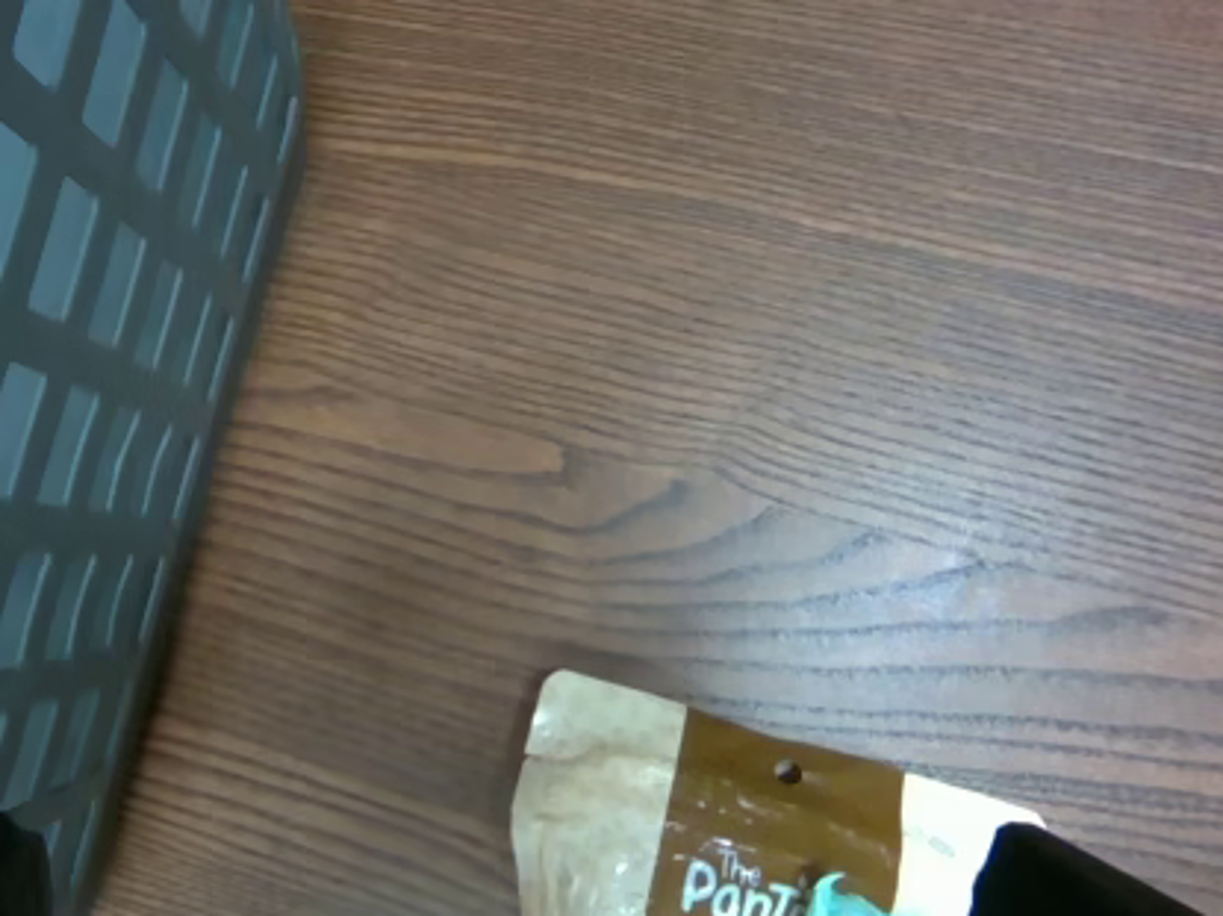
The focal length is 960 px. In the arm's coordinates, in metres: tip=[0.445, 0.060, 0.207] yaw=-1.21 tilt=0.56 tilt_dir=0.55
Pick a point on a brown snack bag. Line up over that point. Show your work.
Brown snack bag: pixel (688, 820)
Going straight down, the gripper lands at: (569, 706)
Error right in the picture: about 0.035 m
Error up in the picture: about -0.030 m
Picture right, in the arm's axes = (cos(yaw), sin(yaw)) = (cos(-1.21), sin(-1.21)) = (0.353, -0.936)
Picture up, in the arm's axes = (-sin(yaw), cos(yaw)) = (0.936, 0.353)
Move = error right * picture right + error up * picture up = 0.035 * (0.353, -0.936) + (-0.030) * (0.936, 0.353) = (-0.016, -0.043) m
New position = tip + move = (0.445, 0.060) + (-0.016, -0.043) = (0.429, 0.017) m
Length of the move = sqrt((-0.016)^2 + (-0.043)^2) = 0.046 m
Already lined up (within 0.02 m)? 0.046 >= 0.02, so no
